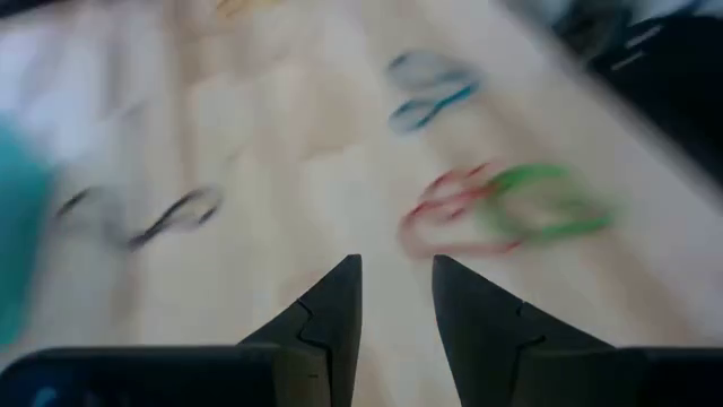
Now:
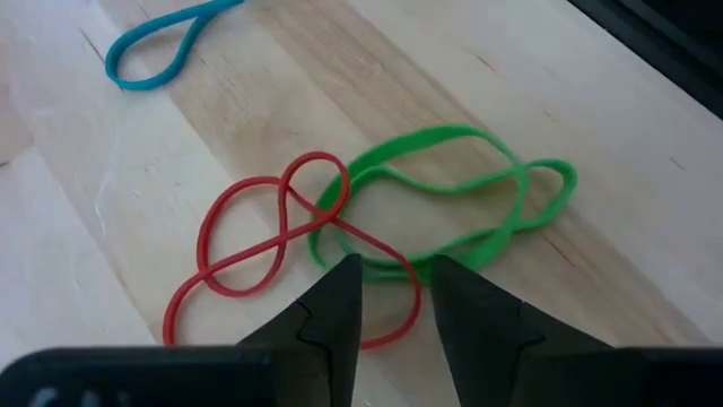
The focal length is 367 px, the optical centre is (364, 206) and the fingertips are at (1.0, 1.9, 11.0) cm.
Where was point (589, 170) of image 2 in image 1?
[627, 208]
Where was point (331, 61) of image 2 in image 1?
[498, 129]
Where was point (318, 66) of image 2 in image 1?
[492, 128]
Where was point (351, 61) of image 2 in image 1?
[509, 129]
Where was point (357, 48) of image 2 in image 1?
[512, 124]
